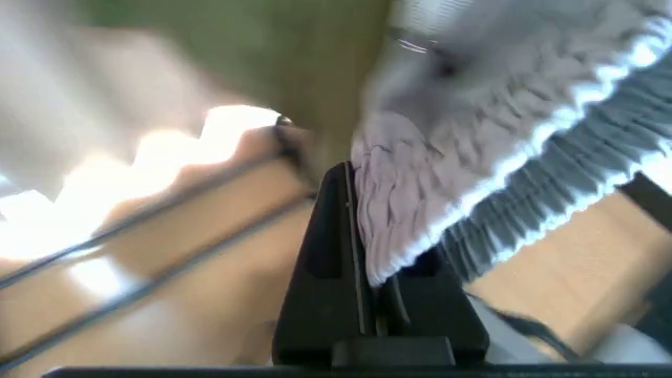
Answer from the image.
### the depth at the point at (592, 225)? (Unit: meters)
~1.10 meters

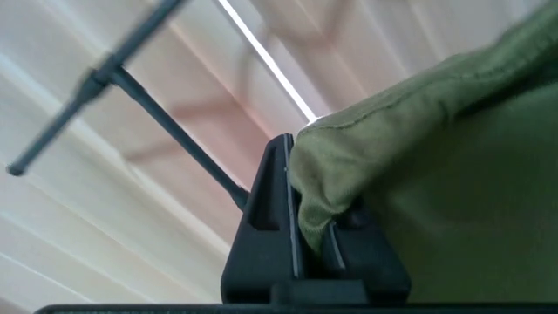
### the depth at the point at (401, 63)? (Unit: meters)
~0.52 meters

